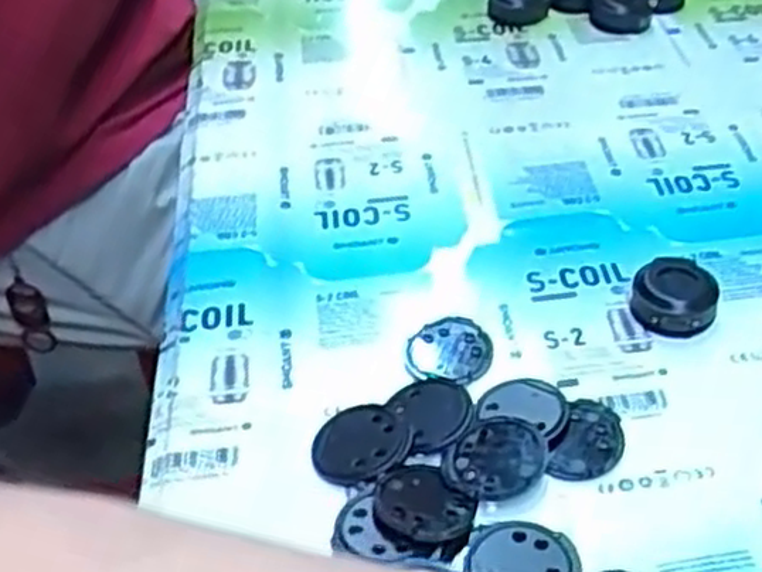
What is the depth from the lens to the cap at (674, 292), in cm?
34.7
